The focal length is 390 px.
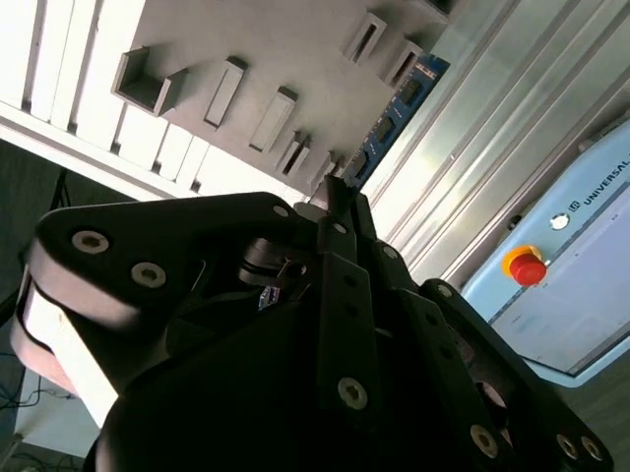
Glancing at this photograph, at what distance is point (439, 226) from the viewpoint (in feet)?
1.30

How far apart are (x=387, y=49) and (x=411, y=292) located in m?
0.26

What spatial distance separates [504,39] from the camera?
0.31 meters

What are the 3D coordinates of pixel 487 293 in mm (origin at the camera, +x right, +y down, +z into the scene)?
(173, 61, 387)

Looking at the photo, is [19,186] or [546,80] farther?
[19,186]

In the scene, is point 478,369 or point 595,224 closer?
point 478,369

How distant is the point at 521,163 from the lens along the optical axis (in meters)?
0.36

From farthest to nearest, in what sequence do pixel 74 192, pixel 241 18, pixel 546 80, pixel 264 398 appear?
pixel 74 192
pixel 546 80
pixel 241 18
pixel 264 398

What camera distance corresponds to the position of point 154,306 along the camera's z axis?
0.230 feet

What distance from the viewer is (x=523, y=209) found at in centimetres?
38.3

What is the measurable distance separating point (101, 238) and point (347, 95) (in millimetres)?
284

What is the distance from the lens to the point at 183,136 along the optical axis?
0.35 metres

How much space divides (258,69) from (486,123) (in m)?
0.20

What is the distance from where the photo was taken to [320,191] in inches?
6.24

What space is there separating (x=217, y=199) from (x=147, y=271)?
37 mm

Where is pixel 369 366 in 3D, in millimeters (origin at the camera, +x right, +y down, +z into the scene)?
(11, 25, 74)

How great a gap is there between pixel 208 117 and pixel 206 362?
295 mm

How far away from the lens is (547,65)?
317 mm

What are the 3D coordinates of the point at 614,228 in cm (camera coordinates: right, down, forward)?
(27.7, -0.4, 35.5)

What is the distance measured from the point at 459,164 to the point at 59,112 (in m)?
0.36

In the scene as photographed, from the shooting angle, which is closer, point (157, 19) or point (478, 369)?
point (478, 369)

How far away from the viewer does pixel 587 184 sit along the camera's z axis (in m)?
0.33

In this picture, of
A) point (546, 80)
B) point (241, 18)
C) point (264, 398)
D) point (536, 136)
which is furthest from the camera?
point (536, 136)
